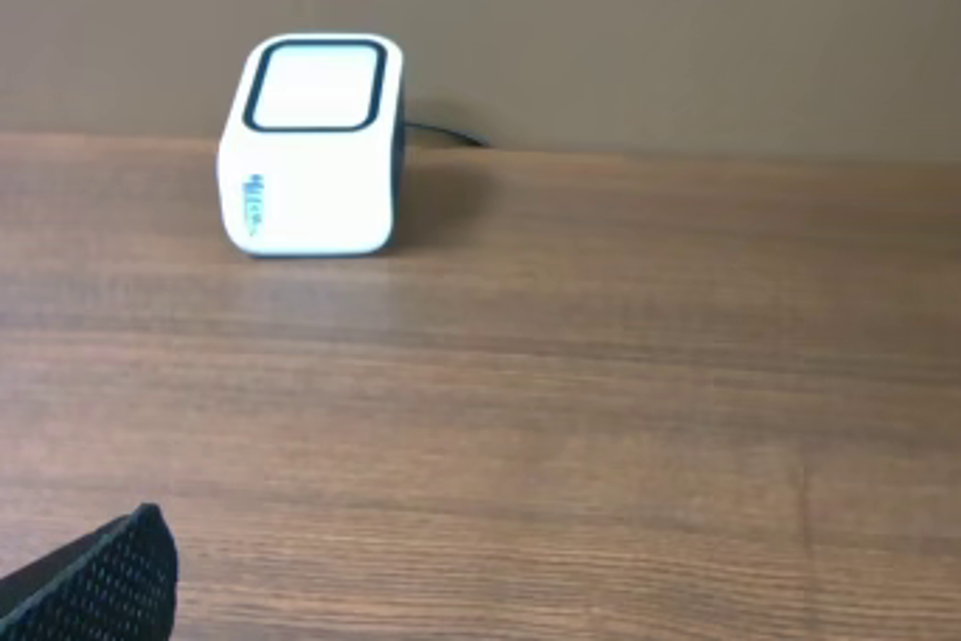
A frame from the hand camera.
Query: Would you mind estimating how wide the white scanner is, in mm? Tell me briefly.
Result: The white scanner has a width of 94 mm.
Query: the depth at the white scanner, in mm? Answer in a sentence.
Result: The camera's distance to the white scanner comes out to 485 mm.
